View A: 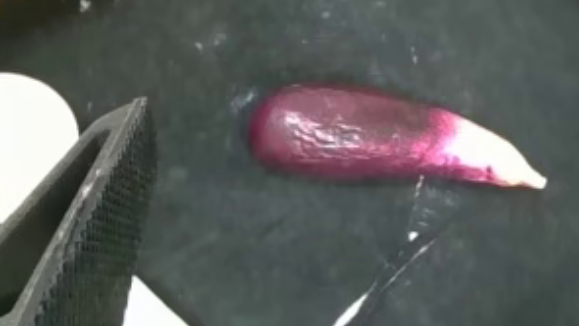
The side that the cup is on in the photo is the left.
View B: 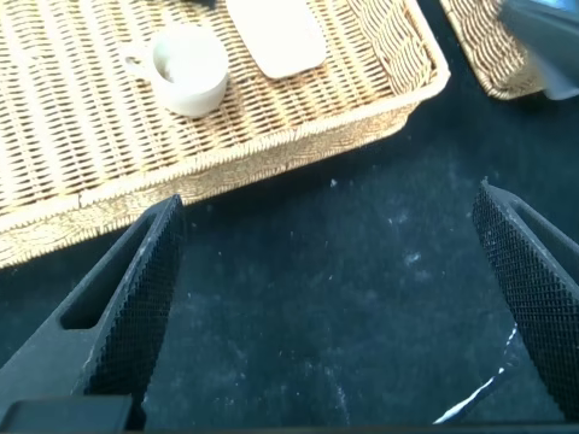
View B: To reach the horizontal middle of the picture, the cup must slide right.
